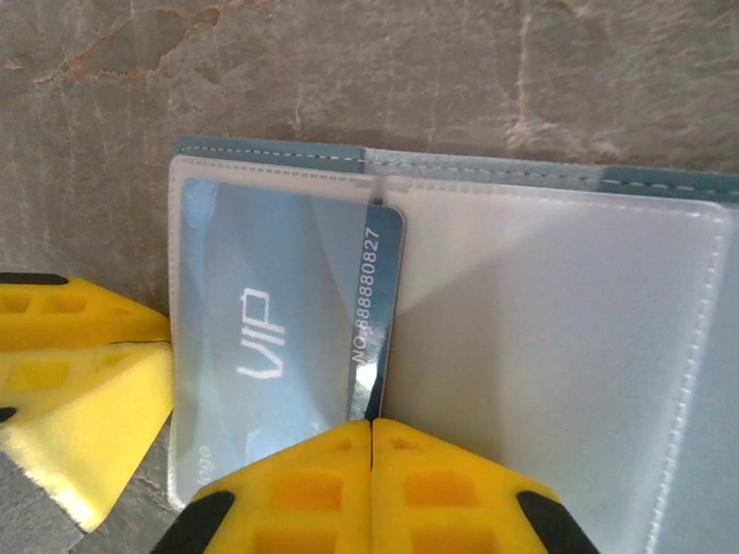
Query: in the photo, does the numbered strip @ (x=381, y=290) have to go down or up to get to the holder @ (x=267, y=149)?
Result: Up.
Query: In the wrist camera image, does the holder @ (x=267, y=149) need to be moved right or left to be at the numbered strip @ (x=381, y=290)?
Result: Right.
